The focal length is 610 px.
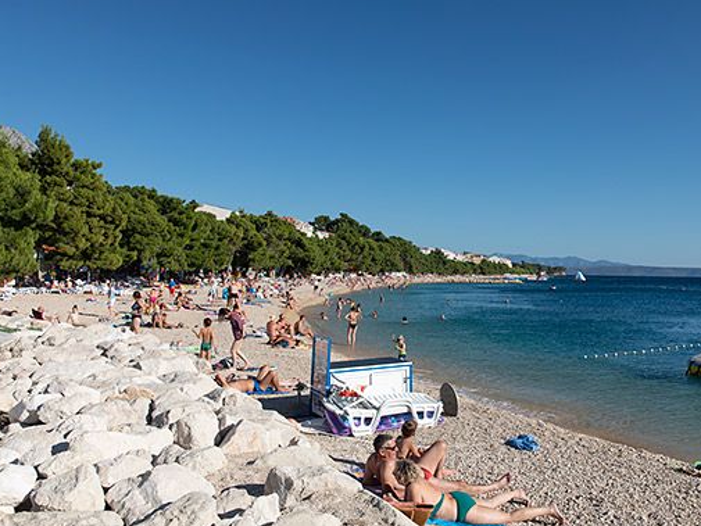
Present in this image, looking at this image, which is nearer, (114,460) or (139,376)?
(114,460)

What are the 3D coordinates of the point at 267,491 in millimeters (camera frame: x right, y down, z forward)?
(-783, 2199, 5936)

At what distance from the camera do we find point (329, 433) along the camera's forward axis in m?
10.1

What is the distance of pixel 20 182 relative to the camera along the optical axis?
24.6 meters

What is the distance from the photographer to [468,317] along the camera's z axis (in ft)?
151

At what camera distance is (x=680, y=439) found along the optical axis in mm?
12248

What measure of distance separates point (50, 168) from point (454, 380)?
28795mm

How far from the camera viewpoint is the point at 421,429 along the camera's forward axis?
1083 centimetres

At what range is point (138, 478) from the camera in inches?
227

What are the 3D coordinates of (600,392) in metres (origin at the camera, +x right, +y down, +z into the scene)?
(7.31, 3.78, 17.23)

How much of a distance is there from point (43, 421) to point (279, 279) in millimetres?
70255

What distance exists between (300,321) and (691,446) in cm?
1467

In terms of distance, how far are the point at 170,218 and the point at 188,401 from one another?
160 ft

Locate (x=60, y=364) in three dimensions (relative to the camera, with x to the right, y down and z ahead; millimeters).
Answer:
(-5020, 1781, 11202)

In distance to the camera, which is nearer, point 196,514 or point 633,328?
point 196,514

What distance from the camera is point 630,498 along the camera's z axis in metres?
7.95

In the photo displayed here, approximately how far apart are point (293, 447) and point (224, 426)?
46.3 inches

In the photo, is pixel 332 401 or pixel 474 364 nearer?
pixel 332 401

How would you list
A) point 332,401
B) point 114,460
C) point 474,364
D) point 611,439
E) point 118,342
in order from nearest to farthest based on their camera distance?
point 114,460 → point 332,401 → point 611,439 → point 118,342 → point 474,364

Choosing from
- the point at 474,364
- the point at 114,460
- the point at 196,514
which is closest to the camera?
the point at 196,514

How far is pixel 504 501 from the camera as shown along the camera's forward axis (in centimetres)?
668

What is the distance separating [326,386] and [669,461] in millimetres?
6026

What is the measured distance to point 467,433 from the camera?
11047mm
